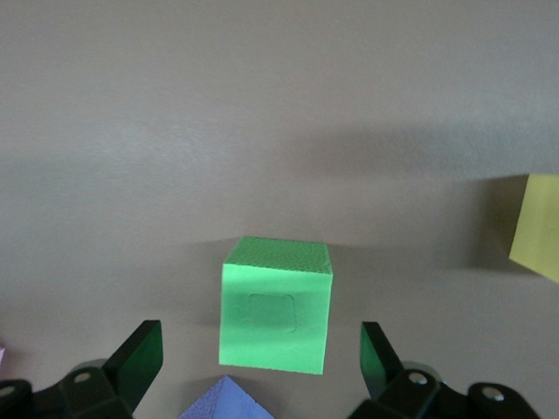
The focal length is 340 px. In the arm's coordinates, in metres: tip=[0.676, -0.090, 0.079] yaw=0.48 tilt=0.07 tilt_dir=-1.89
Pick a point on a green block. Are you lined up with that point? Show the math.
Green block: at (276, 284)
Where the gripper would land: (265, 318)
Offset right in the picture ≈ 0.006 m
Offset up in the picture ≈ 0.020 m
Picture right, in the arm's axes = (cos(yaw), sin(yaw)) = (cos(0.48), sin(0.48)) = (0.887, 0.462)
Picture up, in the arm's axes = (-sin(yaw), cos(yaw)) = (-0.462, 0.887)
Move = offset right · picture right + offset up · picture up = 0.006 · (0.887, 0.462) + 0.020 · (-0.462, 0.887) = (-0.004, 0.021) m
New position = tip + move = (0.676, -0.090) + (-0.004, 0.021) = (0.672, -0.069) m
Length of the move = √((-0.004)² + 0.021²) = 0.021 m
Lined up (within 0.02 m)? 0.021 ≥ 0.02, so no
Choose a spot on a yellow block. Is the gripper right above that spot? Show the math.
Yellow block: at (534, 249)
Where the gripper would land: (265, 318)
Offset right in the picture ≈ 0.168 m
Offset up in the picture ≈ 0.030 m
Picture right, in the arm's axes = (cos(yaw), sin(yaw)) = (cos(0.48), sin(0.48)) = (0.887, 0.462)
Picture up, in the arm's axes = (-sin(yaw), cos(yaw)) = (-0.462, 0.887)
Move = offset right · picture right + offset up · picture up = 0.168 · (0.887, 0.462) + 0.030 · (-0.462, 0.887) = (0.135, 0.104) m
New position = tip + move = (0.676, -0.090) + (0.135, 0.104) = (0.811, 0.014) m
Length of the move = √(0.135² + 0.104²) = 0.170 m
Lined up (within 0.02 m)? 0.170 ≥ 0.02, so no
